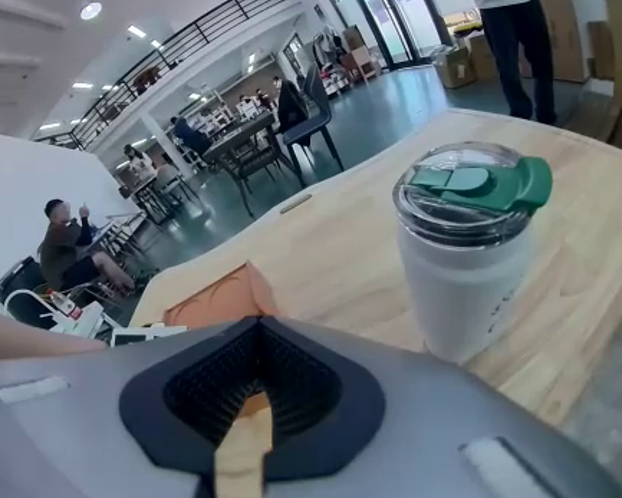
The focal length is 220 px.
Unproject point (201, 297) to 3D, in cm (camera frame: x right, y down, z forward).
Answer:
(-22.3, 10.9, 42.2)

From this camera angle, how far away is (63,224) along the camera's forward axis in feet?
3.714

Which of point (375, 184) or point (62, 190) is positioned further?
point (62, 190)

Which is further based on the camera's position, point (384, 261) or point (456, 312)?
point (384, 261)

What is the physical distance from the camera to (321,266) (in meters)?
0.461

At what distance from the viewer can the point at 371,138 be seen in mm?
1960

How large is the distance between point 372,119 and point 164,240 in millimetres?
3053

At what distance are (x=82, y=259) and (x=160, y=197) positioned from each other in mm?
2079

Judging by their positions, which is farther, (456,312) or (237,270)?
(237,270)

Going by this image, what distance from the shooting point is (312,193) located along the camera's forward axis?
68.7 cm

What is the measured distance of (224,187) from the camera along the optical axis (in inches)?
114.78

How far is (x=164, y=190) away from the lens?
2.847 m

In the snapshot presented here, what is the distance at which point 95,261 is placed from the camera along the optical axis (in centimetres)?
132.4

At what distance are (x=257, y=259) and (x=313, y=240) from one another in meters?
0.162

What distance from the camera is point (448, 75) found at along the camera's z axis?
1.760 m

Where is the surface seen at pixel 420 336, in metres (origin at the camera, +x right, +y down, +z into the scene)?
(0.148, 0.119, 0.287)

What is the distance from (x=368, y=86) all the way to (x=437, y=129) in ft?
13.014

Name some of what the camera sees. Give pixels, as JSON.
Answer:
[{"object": "tumbler", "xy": [470, 251]}]
